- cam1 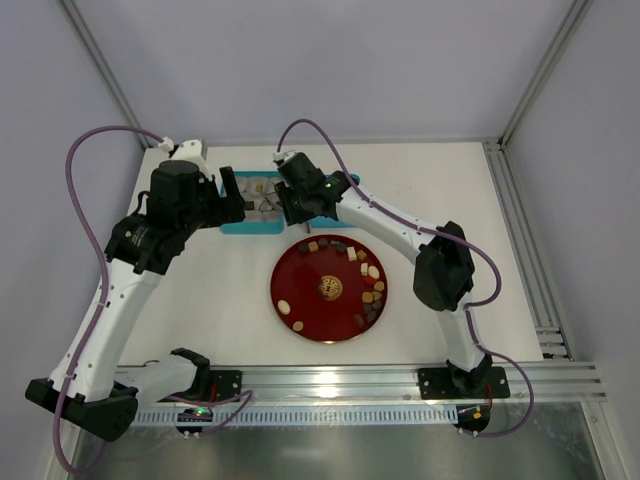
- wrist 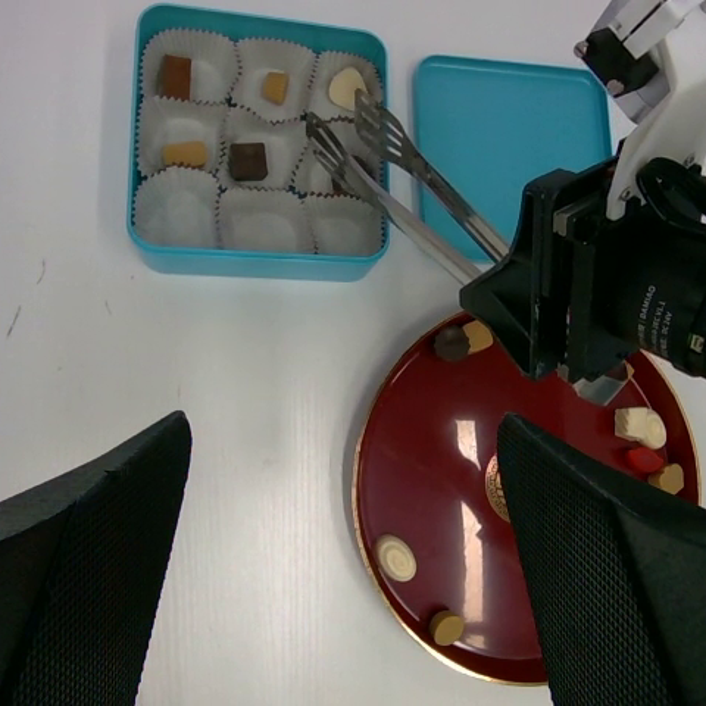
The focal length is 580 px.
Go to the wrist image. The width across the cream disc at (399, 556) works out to 3 centimetres.
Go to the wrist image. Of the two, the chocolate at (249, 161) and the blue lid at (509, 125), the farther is the blue lid.
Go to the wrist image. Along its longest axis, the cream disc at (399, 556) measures 4 centimetres.
